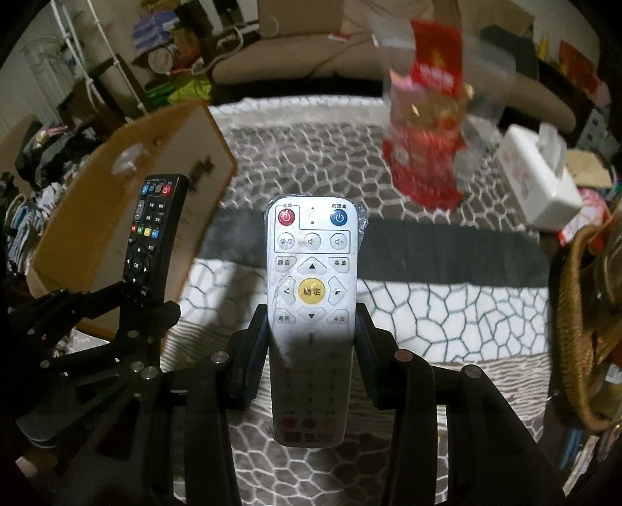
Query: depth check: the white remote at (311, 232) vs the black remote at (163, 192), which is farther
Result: the black remote
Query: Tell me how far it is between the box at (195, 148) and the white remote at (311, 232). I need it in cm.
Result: 28.4 cm
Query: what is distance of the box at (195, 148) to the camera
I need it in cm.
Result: 29.4 cm
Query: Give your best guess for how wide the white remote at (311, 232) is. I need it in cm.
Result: 3.9 cm
